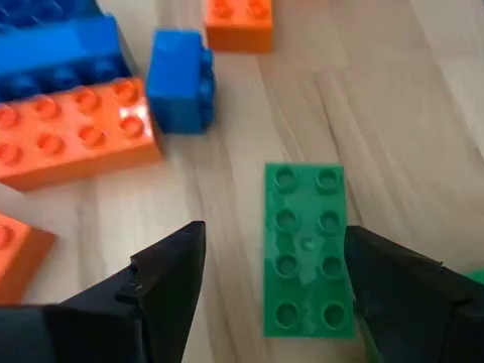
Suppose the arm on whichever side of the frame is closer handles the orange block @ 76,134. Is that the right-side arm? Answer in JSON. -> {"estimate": "no"}
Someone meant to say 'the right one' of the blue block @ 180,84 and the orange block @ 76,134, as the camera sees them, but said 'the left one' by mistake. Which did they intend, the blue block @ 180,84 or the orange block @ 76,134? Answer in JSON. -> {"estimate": "the blue block"}
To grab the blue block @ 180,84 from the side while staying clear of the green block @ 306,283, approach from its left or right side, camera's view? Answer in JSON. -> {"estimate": "left"}
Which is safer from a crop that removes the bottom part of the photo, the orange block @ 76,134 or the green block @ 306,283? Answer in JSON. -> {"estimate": "the orange block"}
